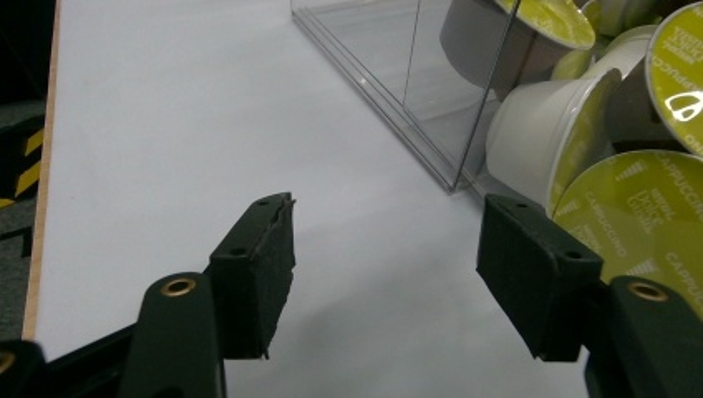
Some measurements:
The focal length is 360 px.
[request] camera distance: the point at 194,141 less than the point at 392,17? Answer in JSON.
[reply] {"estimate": true}
[request] How far into the scene is the box wall at 430,106, counting from the camera? (in cm) Roughly is fine. Answer in JSON.
[reply] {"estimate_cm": 16}
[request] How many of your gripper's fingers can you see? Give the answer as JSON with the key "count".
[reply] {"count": 2}
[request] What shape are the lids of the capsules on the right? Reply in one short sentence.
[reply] The capsule lids are round.
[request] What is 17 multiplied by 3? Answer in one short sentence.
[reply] 17 multiplied by 3 is 51.
[request] Estimate the real-world distance between the box wall at 430,106 and the point at 572,24. (in cm) Roughly is fine. Answer in JSON.
[reply] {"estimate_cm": 6}
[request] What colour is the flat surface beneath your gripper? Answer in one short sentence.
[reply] The surface is white.
